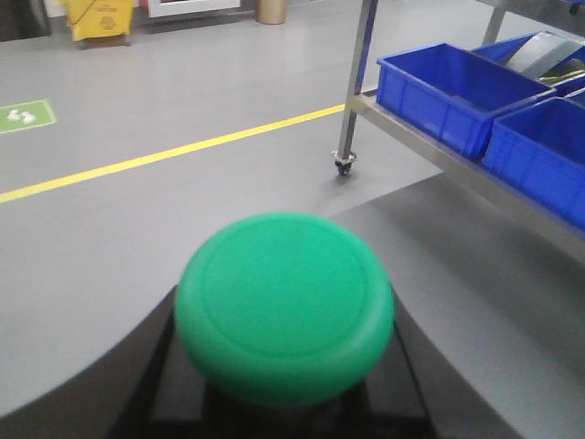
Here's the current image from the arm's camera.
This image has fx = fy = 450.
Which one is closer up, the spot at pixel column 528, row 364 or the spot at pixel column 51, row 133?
The spot at pixel column 528, row 364 is closer to the camera.
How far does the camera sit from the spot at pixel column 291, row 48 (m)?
I'd say 3.06 m.
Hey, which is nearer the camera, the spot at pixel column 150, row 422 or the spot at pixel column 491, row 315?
The spot at pixel column 150, row 422 is closest.
